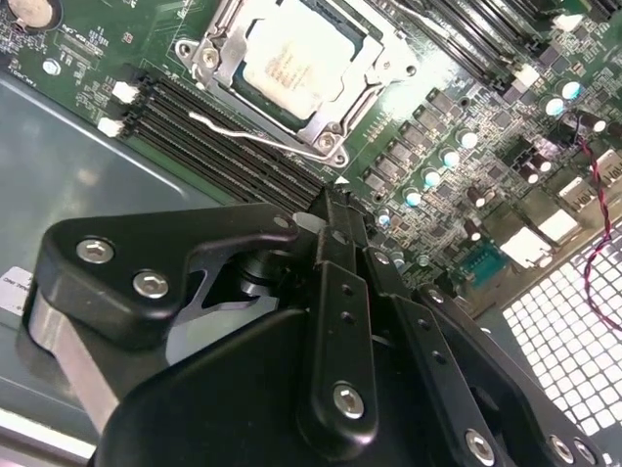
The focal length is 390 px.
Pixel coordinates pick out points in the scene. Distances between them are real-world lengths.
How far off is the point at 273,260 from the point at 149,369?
48 millimetres

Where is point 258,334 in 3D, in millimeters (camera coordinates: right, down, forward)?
(-10, 20, 76)

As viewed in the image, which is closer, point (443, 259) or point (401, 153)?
point (401, 153)

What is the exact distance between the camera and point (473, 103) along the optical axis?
0.19 metres

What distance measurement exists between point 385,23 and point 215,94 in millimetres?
88

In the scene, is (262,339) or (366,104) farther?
(366,104)

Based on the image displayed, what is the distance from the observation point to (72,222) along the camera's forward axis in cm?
7.3

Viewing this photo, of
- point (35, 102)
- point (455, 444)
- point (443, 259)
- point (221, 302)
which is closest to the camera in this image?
point (455, 444)

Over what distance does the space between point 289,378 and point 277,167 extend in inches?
6.20

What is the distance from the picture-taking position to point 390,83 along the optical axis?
0.19 m

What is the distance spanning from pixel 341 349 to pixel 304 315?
0.053 feet

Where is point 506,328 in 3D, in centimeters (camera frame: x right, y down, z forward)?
(10.4, 5.1, 20.6)

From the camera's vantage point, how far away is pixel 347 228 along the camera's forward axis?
0.13 metres

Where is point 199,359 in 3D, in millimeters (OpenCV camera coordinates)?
(-19, 21, 66)

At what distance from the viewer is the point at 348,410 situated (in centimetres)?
6.1

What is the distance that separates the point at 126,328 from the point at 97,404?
0.043 feet

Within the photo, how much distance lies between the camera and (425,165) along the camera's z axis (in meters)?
0.21

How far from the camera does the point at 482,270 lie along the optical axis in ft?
0.77

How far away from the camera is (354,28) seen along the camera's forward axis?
175mm

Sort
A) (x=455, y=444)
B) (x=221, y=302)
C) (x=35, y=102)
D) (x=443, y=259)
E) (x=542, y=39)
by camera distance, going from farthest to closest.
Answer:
(x=443, y=259) → (x=35, y=102) → (x=542, y=39) → (x=221, y=302) → (x=455, y=444)

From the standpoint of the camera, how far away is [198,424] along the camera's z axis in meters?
0.06

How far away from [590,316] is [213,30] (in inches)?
8.36

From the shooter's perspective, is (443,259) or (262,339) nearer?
(262,339)
